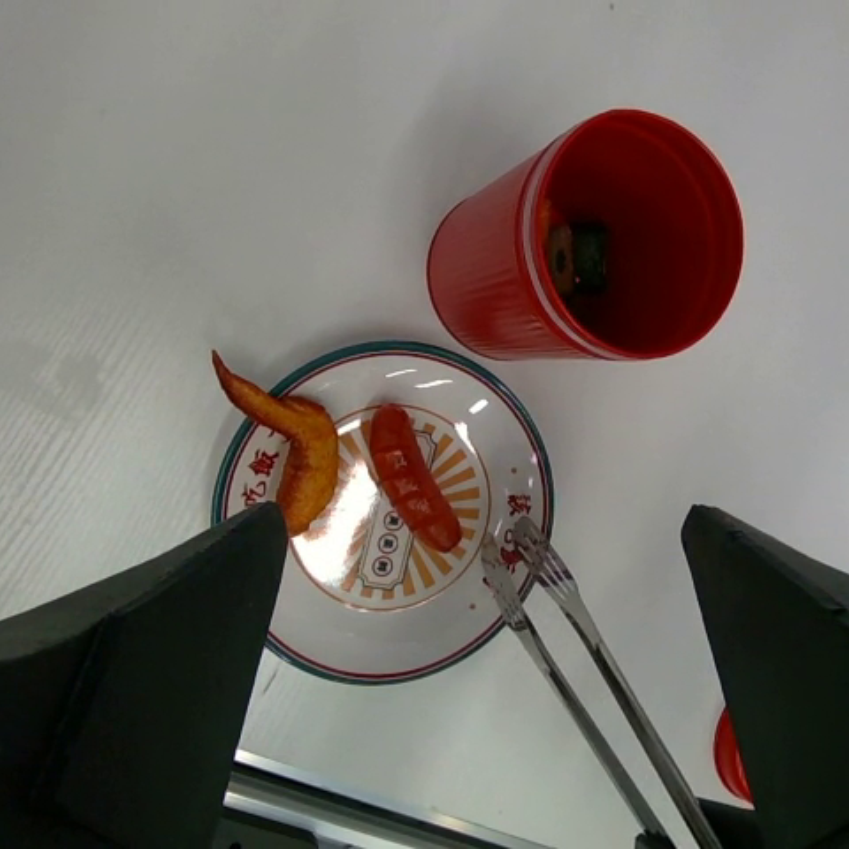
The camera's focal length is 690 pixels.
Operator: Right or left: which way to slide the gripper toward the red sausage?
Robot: Left
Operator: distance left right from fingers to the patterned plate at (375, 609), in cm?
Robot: 7.2cm left
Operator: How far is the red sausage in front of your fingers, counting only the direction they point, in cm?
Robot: Around 15.3cm
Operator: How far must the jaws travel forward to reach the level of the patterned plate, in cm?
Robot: Around 10.5cm
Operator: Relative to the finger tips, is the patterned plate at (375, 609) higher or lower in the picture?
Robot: Lower
